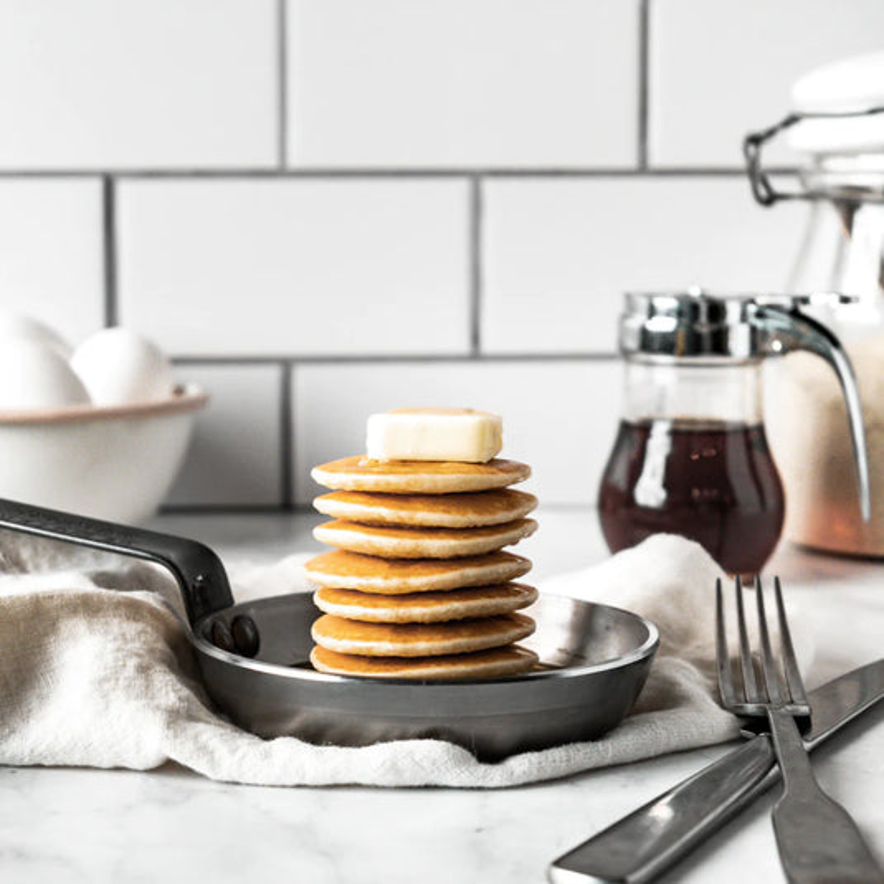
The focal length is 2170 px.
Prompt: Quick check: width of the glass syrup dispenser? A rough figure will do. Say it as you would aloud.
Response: Four inches.

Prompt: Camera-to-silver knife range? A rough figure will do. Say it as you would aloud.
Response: Twenty-three inches.

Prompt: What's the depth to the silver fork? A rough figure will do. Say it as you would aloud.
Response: Twenty-three inches.

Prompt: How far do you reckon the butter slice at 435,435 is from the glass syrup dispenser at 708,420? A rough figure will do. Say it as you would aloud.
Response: Eleven inches.

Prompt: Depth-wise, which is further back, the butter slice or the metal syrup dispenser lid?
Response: The metal syrup dispenser lid.

